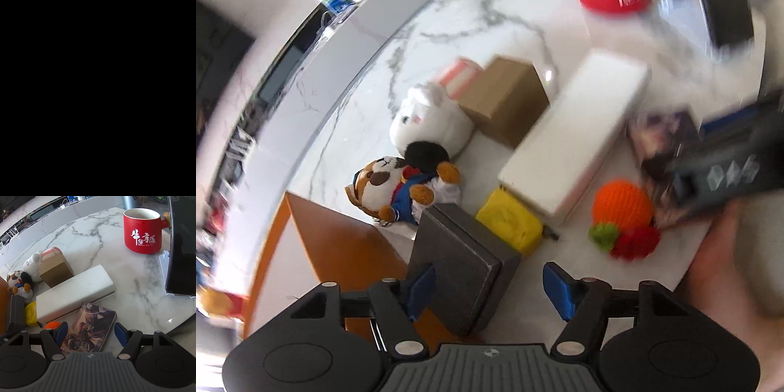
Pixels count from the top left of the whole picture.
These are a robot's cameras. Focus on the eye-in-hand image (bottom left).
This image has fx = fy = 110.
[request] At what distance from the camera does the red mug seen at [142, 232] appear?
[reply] About 18.4 centimeters.
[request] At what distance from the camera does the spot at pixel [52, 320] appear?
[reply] About 19.5 centimeters.
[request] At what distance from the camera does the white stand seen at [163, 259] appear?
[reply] About 20.6 centimeters.
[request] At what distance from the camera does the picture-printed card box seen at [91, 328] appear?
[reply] About 13.3 centimeters.
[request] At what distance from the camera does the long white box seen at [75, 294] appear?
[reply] About 19.0 centimeters.
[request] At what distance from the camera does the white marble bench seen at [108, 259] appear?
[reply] About 25.2 centimeters.
